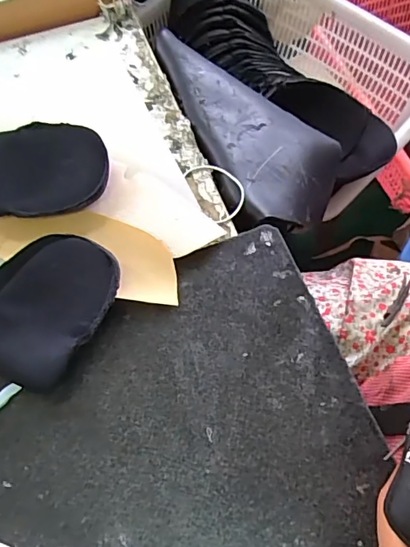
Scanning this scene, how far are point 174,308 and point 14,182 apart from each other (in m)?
0.145

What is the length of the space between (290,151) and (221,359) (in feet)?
0.718

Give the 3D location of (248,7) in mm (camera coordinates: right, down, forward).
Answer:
(67, -410, 746)

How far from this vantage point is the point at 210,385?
0.295 metres

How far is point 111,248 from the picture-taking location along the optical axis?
0.330 metres

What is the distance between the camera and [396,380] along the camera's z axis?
0.372 metres

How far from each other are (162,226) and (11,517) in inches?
8.03

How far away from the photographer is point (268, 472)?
0.891 ft

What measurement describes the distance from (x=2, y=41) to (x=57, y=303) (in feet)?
0.940

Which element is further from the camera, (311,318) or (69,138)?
(69,138)

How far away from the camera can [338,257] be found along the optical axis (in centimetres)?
114.5

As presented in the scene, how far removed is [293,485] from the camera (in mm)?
269

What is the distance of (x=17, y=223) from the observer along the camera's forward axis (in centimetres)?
33.2

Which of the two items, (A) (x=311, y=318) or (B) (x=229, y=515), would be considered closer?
(B) (x=229, y=515)

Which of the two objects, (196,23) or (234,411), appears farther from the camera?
(196,23)

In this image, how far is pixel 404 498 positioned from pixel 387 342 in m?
0.244

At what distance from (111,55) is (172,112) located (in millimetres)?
90

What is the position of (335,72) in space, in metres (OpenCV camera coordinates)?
(0.218, -0.335, 0.803)

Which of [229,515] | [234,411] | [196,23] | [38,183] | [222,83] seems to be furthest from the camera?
[196,23]

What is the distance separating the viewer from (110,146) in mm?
376

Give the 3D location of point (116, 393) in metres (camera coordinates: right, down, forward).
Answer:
(-0.056, 0.076, 0.291)

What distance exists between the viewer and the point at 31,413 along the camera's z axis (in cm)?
28.5

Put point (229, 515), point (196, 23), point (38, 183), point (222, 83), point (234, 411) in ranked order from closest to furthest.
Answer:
point (229, 515) < point (234, 411) < point (38, 183) < point (222, 83) < point (196, 23)
